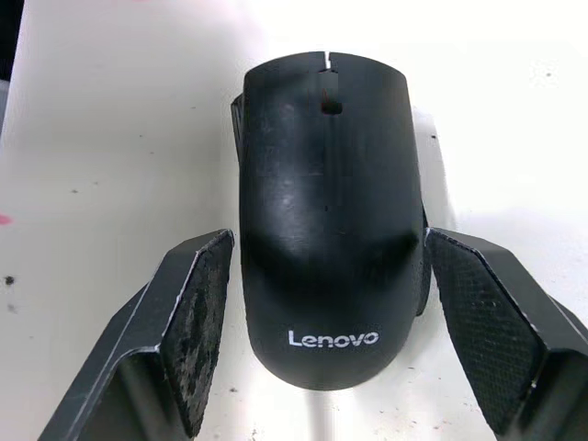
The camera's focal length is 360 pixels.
How far apart, point to point, are the spot at (291,104) and the spot at (288,177)?
Options: 0.023 meters | 0.049 meters
Answer: 0.023 meters
From this vantage point, how far off is the spot at (462,348)?
Options: 0.086 meters | 0.043 meters | 0.345 meters | 0.172 meters
Answer: 0.086 meters
distance from the spot at (275,329) to the spot at (368,206)?
Options: 0.021 meters | 0.043 meters | 0.010 meters
Answer: 0.043 meters
depth from camera for the spot at (31,98)
Options: 0.290 meters | 0.145 meters
Answer: 0.145 meters
For this image, determine the depth of the spot at (291,104).
Options: 0.110 meters | 0.188 meters | 0.064 meters
Answer: 0.110 meters
distance camera the spot at (275,329)
Options: 0.101 meters | 0.189 meters
Answer: 0.101 meters
What's the camera's distance to the spot at (288,177)?
Options: 0.106 meters | 0.072 meters | 0.226 meters | 0.154 meters
Answer: 0.106 meters
